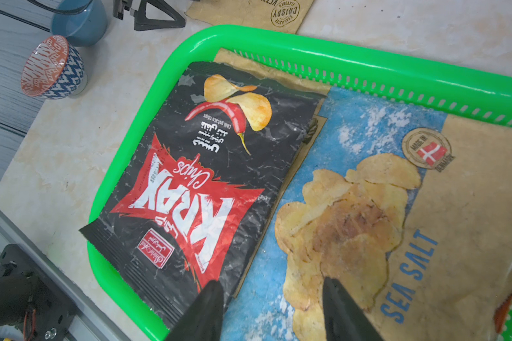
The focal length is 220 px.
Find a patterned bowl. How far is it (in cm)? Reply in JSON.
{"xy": [52, 78], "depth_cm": 40.0}
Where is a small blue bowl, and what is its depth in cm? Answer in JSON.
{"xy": [82, 27], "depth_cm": 40.7}
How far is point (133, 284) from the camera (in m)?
0.177
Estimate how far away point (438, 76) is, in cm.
15.4
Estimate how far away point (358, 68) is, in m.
0.176
